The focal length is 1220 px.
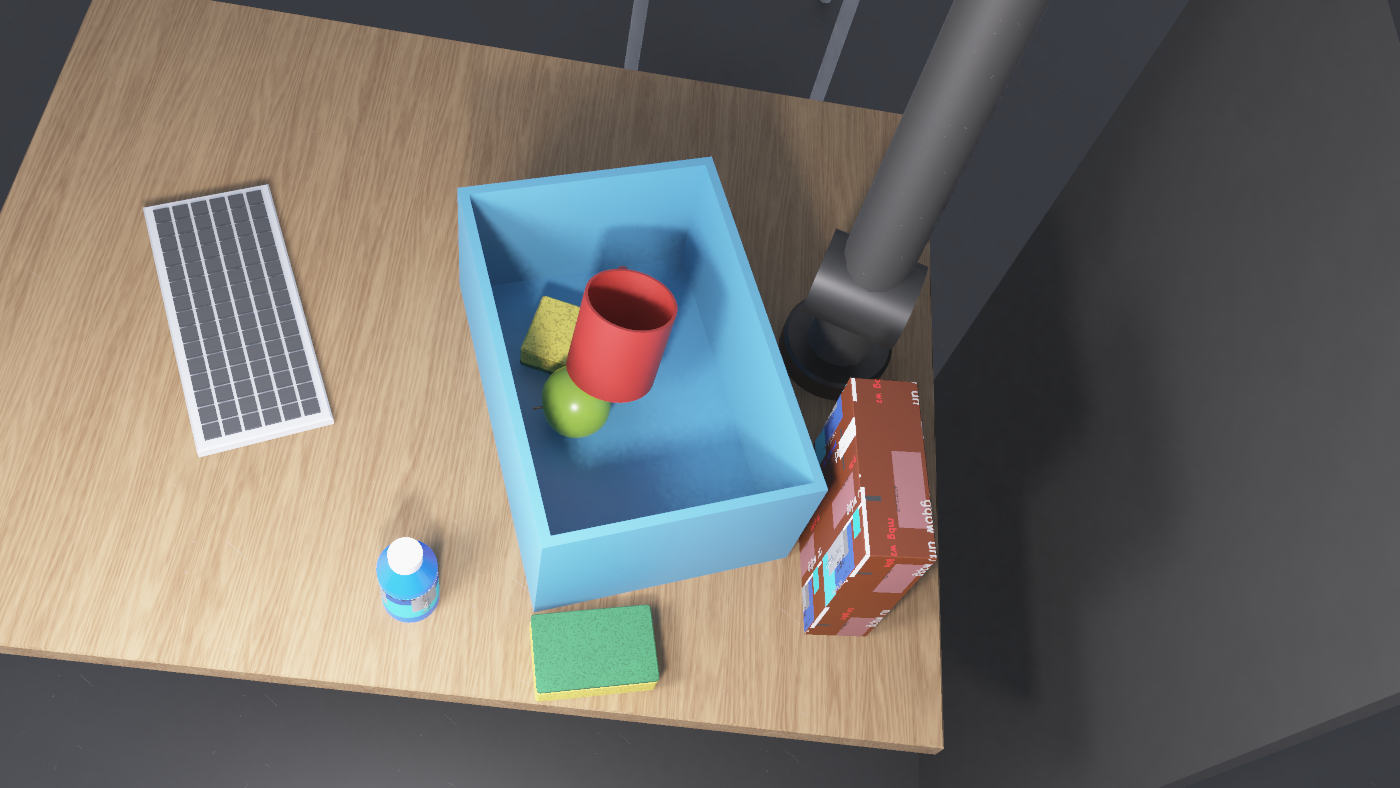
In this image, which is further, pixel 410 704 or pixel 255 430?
pixel 410 704

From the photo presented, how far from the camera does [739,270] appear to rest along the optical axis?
120.0 centimetres

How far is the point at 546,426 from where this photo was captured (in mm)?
1266

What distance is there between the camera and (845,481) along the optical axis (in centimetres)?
109.1

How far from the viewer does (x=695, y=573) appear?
3.954 feet

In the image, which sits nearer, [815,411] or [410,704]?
[815,411]

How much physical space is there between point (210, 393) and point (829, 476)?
61.3cm

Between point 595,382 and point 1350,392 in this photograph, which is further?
point 595,382

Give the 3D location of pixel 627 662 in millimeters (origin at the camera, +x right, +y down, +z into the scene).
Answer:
(-67, 248, 1129)

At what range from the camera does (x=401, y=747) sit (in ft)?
6.030

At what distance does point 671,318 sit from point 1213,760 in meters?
0.646

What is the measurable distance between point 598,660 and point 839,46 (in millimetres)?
1551

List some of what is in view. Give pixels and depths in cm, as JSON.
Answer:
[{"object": "bottle", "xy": [408, 580], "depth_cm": 107.5}, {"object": "box", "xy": [867, 510], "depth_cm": 103.6}]

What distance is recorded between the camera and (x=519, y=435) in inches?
42.20

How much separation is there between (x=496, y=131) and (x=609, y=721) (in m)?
0.947

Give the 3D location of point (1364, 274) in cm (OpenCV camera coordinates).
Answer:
(54.4, -9.8, 100.3)

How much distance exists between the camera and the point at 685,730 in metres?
1.917

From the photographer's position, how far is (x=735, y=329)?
49.01 inches
